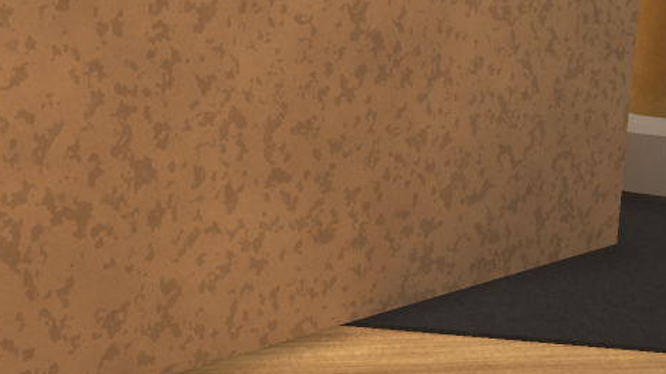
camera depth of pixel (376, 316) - 396 mm.
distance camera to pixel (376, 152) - 384 mm.
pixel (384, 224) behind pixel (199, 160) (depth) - 60 mm.
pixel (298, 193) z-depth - 363 mm.
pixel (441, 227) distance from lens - 414 mm.
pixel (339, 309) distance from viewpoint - 385 mm.
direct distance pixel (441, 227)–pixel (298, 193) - 70 mm.
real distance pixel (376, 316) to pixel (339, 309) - 16 mm.
